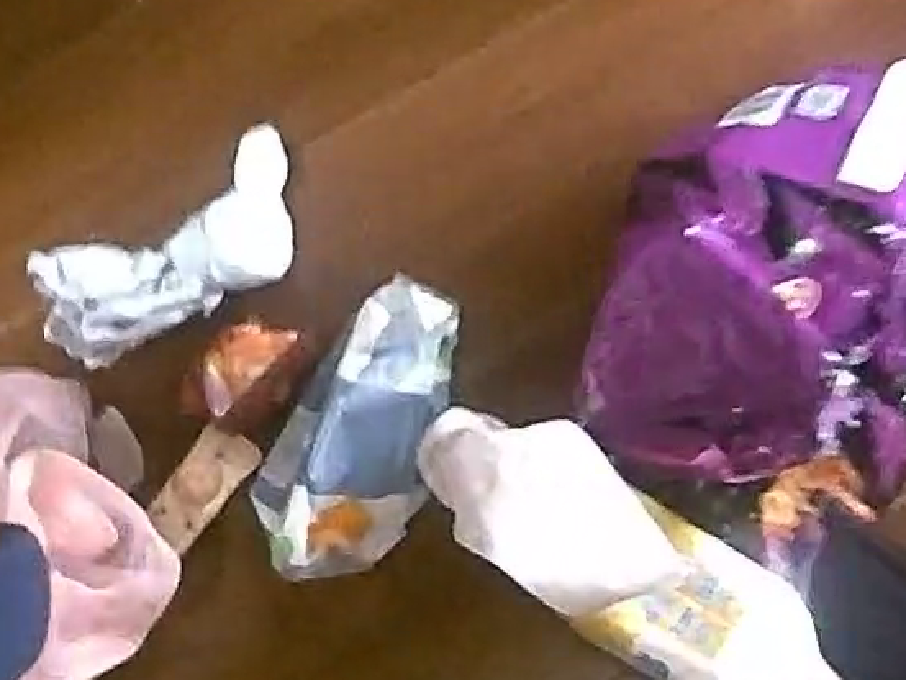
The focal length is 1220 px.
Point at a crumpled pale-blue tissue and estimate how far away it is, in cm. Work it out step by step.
Location: (163, 269)
Edges: (44, 330), (284, 193)
Span in the image = √((284 − 44)² + (330 − 193)²) = 276 px
Real span ≈ 12.2 cm
Distance = focal length × real span ÷ span in the image = 1220 × 12.2 ÷ 276 = 53.9 cm
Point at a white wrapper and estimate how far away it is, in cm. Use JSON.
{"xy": [629, 556], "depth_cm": 39.7}
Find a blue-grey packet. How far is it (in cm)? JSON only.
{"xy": [362, 433], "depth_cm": 46.1}
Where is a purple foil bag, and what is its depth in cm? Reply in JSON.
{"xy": [785, 285], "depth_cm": 42.4}
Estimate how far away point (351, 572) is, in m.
0.453
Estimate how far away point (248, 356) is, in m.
0.487
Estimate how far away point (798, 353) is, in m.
0.403
